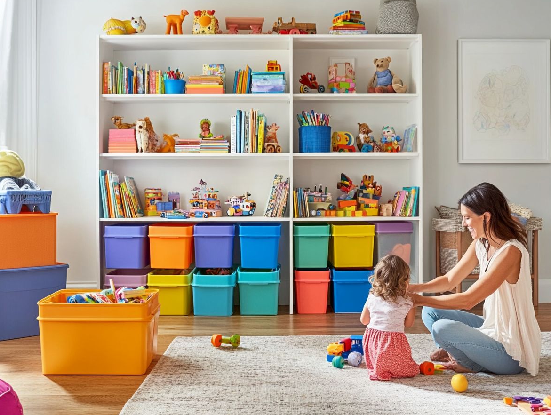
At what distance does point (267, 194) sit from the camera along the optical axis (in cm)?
390

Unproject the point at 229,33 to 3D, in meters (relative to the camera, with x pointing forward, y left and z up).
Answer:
(3.66, 0.33, 1.25)

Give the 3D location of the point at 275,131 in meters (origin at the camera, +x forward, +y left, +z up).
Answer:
(3.67, 0.00, 0.55)

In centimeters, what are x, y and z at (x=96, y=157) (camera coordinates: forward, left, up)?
(362, 127, 35)

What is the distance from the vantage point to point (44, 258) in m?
3.07

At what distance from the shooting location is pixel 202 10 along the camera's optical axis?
12.0ft

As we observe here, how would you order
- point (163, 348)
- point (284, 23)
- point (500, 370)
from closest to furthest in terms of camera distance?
1. point (500, 370)
2. point (163, 348)
3. point (284, 23)

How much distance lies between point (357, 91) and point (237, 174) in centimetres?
112

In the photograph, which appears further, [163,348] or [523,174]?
[523,174]

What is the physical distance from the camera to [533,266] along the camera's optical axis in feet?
12.0

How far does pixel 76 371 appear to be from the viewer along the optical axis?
2306mm

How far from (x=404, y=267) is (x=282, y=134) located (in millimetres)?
1946

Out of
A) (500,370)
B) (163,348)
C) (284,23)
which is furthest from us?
(284,23)

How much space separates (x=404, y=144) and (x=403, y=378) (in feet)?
6.59

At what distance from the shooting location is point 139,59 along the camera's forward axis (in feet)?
12.7

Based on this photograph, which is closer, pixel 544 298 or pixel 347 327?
pixel 347 327

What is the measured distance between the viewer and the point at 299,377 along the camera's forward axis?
2245 millimetres

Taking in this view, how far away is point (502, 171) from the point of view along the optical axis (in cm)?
393

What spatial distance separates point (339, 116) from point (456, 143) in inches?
36.2

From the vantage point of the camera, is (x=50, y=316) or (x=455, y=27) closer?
(x=50, y=316)

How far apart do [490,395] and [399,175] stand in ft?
7.00

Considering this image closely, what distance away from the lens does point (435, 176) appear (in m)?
3.92

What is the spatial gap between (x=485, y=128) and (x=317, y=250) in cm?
162
